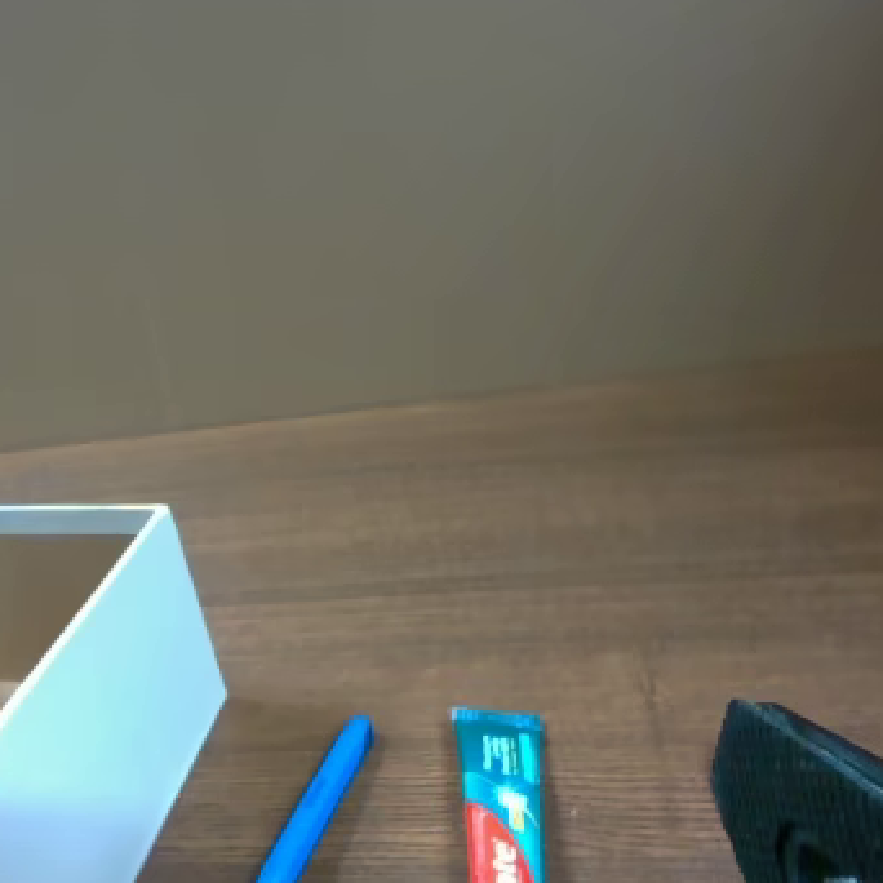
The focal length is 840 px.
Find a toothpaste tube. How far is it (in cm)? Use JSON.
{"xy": [502, 737], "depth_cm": 31.7}
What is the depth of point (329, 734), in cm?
34.6
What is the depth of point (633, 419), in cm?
54.4
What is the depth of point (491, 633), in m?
0.385
